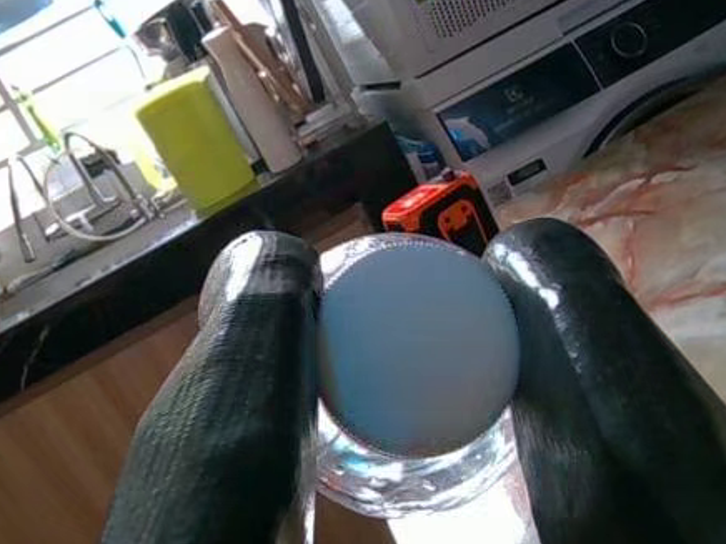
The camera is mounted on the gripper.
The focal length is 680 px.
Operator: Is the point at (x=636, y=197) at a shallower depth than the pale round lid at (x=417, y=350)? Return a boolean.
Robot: false
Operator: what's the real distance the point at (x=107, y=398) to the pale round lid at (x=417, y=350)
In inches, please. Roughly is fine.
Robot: They're about 42 in apart.
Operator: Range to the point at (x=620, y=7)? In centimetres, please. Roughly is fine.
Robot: Maybe 91 cm.
